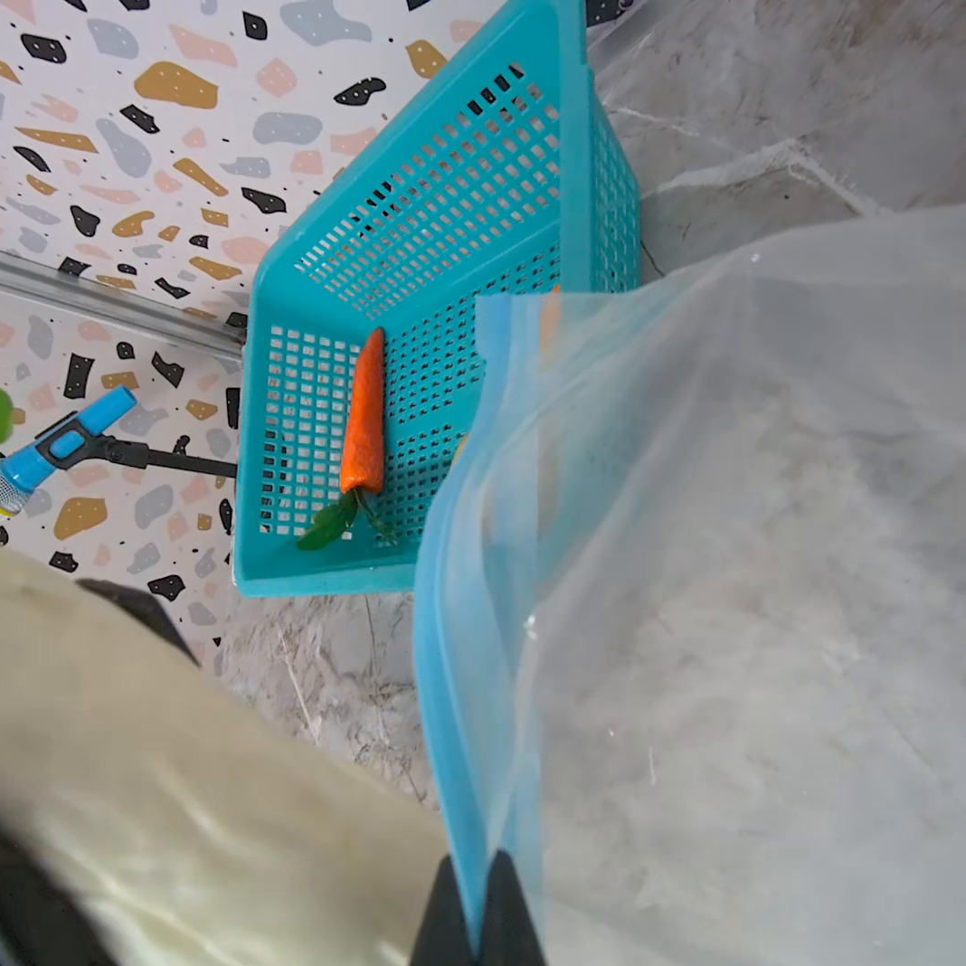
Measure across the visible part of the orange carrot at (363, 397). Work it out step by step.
Real span ≈ 12.2 cm
Opposite edges: (361, 486), (365, 345)
Span in the image = √((365 - 361)² + (486 - 345)²) = 141 px
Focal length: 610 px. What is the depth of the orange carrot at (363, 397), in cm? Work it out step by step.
Distance = focal length · real span / span in the image = 610 · 12.2 / 141 = 52.8 cm
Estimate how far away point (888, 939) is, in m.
0.229
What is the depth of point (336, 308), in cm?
51.8
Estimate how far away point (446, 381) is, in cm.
47.1
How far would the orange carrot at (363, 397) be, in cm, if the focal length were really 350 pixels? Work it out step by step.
Distance = focal length · real span / span in the image = 350 · 12.2 / 141 = 30.3 cm
